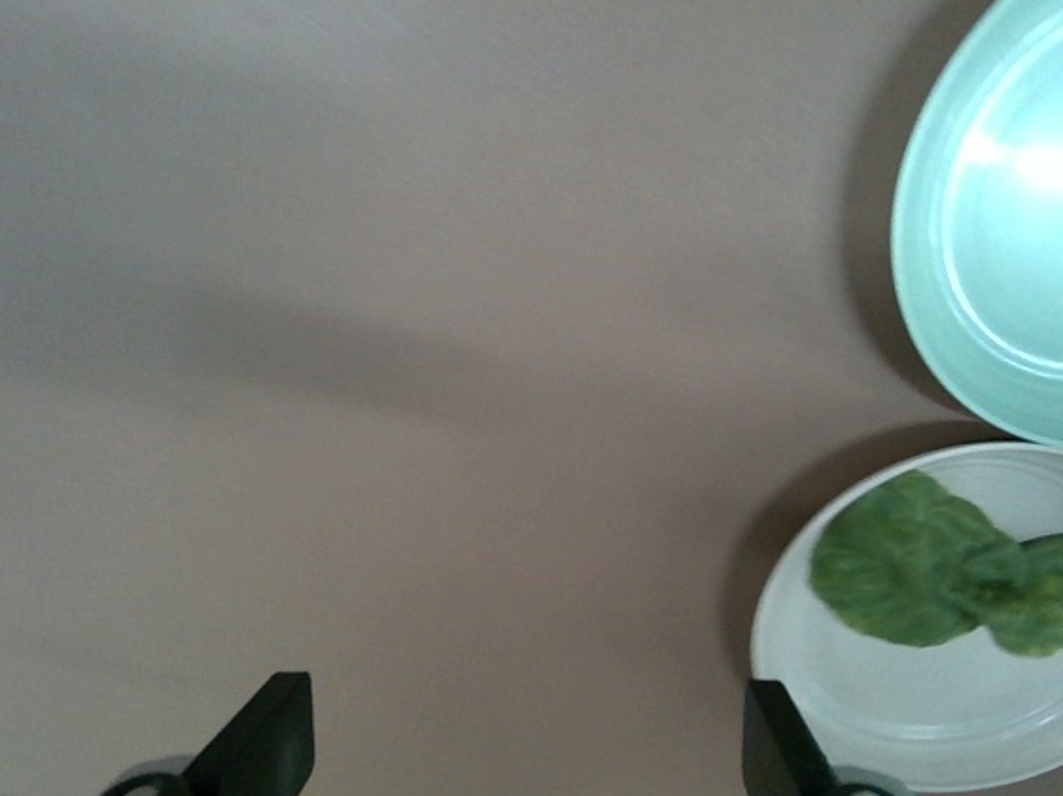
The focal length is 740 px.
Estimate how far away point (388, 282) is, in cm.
31.8
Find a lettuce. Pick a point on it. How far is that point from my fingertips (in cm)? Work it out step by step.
Where the fingertips would meet: pixel (529, 714), depth ~ 16.4 cm
Lettuce: pixel (937, 566), depth ~ 33.1 cm
Ahead = object depth - fingertip depth = 33.1 - 16.4 = 16.7 cm
Right of the fingertips ~ 17.5 cm
Down from the fingertips ~ -0.4 cm
Straight-line distance = sqrt(ahead**2 + right**2 + down**2) = sqrt(16.7**2 + 17.5**2 + (-0.4)**2) = 24.2 cm
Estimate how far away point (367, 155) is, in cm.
29.8
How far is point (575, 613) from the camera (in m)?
0.38
